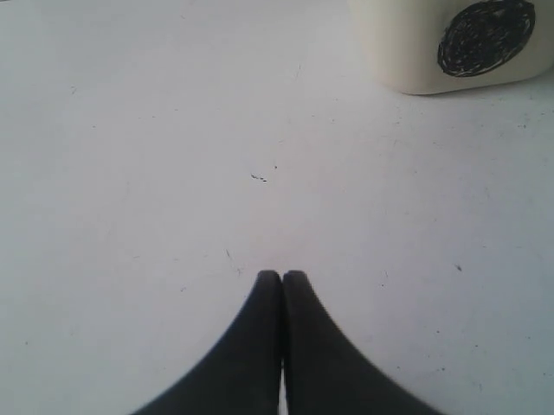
range to the circle bin @ (407, 44)	327 mm.
sensor-to-point at (312, 158) distance	335 mm.
the point at (387, 346) depth estimate	226 mm.
distance camera to the point at (241, 232)	293 mm.
closer: the point at (229, 66) or the point at (108, 372)	The point at (108, 372).
camera-to-point at (226, 325) distance	247 mm.
